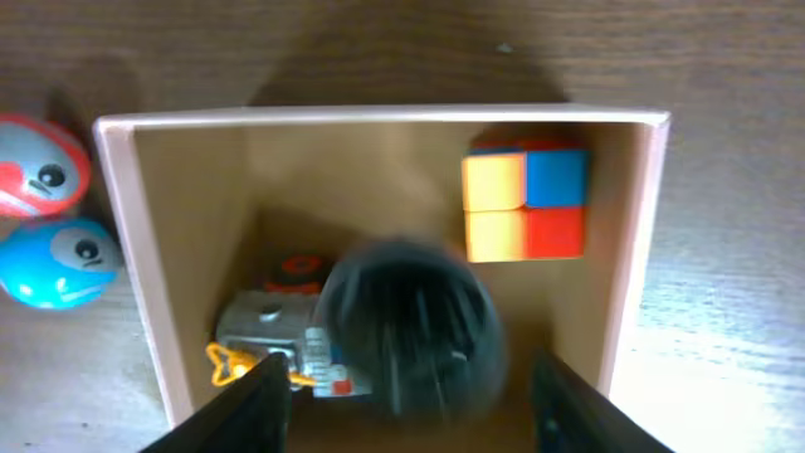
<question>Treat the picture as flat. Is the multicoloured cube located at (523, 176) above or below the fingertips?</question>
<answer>Above.</answer>
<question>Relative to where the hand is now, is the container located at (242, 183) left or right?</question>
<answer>left</answer>
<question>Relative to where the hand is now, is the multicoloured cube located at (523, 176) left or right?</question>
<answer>right</answer>
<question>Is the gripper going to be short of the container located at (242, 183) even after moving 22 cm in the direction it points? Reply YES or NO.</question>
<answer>NO.</answer>
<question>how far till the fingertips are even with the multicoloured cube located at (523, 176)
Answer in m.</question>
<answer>0.099</answer>
